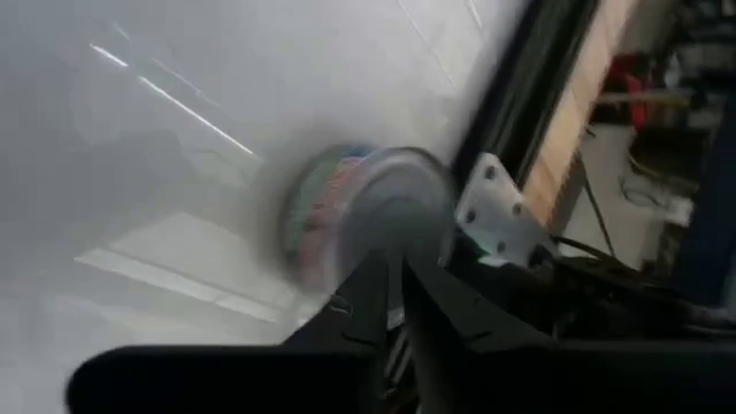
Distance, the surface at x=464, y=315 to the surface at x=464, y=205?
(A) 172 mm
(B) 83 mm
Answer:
(A)
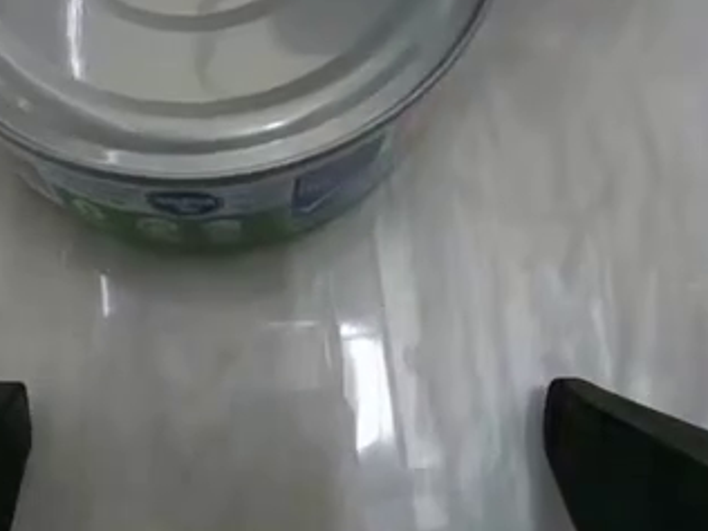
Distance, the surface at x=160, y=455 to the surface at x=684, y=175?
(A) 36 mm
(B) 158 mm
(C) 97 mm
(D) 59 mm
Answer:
(C)
